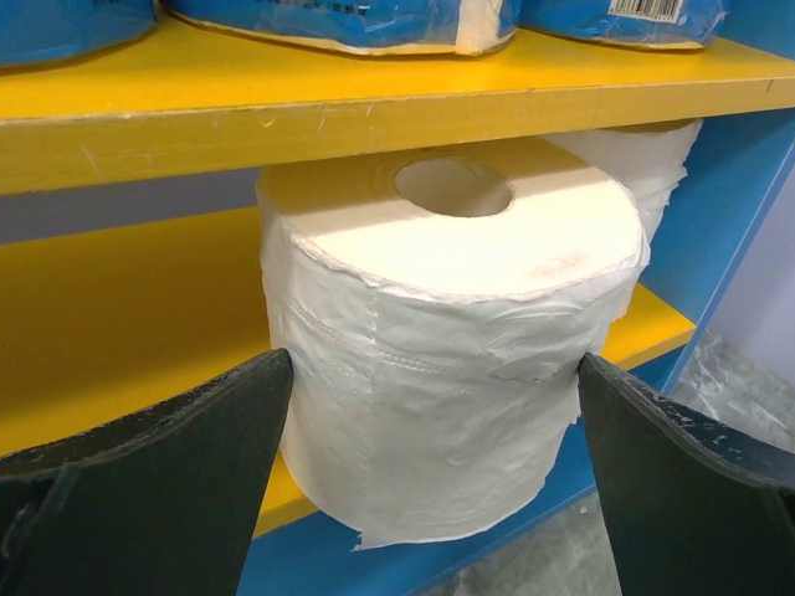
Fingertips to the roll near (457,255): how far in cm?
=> roughly 3.9 cm
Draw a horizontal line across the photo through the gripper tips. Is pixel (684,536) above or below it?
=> below
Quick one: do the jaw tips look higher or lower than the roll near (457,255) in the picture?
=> lower
